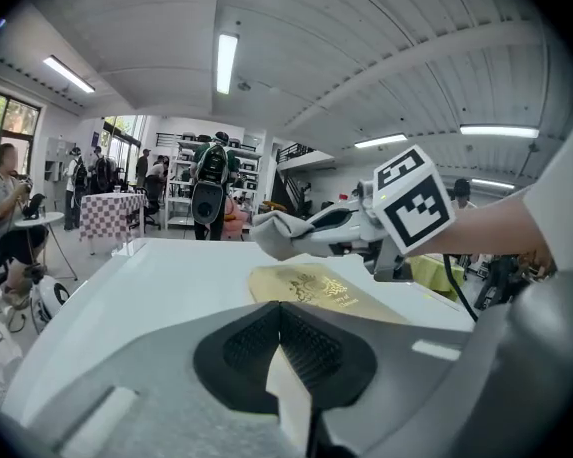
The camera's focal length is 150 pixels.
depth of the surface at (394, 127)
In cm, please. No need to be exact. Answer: Maybe 257 cm.
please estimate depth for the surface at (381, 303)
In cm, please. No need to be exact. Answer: 20 cm.
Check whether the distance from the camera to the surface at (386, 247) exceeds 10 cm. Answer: yes
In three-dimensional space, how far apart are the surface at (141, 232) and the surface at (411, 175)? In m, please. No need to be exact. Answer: roughly 3.19 m
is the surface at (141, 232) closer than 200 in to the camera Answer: yes
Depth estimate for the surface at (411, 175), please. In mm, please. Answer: Looks like 111 mm.
